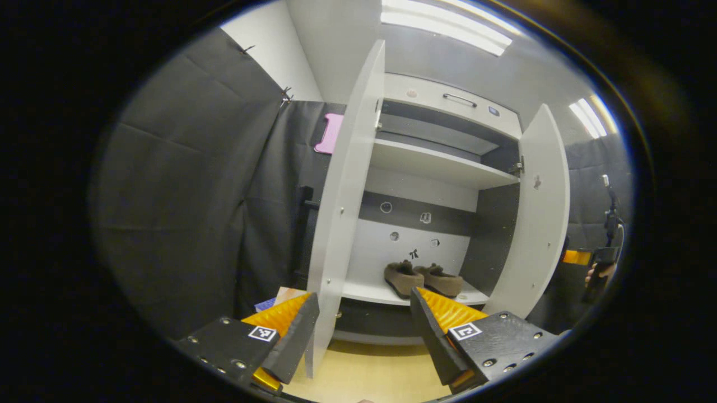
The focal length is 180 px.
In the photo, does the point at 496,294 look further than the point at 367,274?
No

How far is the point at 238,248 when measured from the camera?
85.5 centimetres

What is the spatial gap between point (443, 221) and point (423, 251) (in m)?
0.154

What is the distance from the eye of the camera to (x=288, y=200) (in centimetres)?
98.3

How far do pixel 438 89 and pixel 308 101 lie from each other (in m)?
1.018

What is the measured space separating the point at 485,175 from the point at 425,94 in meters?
0.348

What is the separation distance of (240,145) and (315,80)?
204.6 cm

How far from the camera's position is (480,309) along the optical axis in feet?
1.238

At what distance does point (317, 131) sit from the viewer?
41.94 inches

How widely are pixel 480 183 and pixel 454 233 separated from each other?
254 millimetres

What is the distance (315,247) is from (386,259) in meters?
0.545

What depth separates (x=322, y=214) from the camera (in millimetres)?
168

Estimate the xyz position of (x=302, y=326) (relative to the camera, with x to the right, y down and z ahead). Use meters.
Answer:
(-0.038, 0.095, 0.089)

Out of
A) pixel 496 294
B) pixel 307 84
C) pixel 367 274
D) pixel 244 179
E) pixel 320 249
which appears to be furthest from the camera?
pixel 307 84

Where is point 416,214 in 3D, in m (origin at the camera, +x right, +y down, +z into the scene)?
(0.226, 0.050, 0.673)

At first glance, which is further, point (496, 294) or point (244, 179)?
point (244, 179)

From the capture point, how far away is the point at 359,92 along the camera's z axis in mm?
176

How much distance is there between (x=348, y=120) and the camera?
173mm

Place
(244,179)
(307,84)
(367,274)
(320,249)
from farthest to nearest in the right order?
(307,84) → (244,179) → (367,274) → (320,249)

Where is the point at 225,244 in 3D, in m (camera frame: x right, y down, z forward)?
(-0.729, 0.260, 0.753)

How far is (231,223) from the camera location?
2.647ft

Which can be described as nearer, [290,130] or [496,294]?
[496,294]

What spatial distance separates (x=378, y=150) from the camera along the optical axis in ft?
1.579
